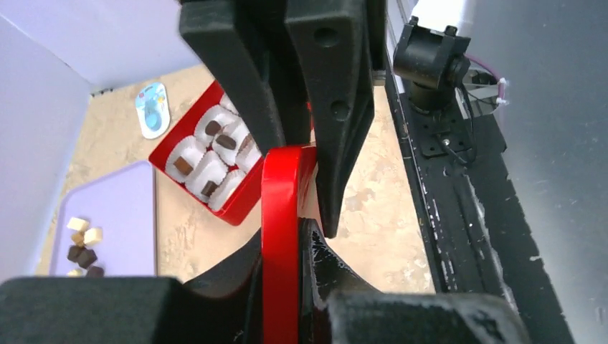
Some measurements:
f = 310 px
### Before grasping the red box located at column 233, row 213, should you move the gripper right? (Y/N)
N

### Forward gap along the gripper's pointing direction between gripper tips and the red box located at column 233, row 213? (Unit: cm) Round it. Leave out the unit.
19

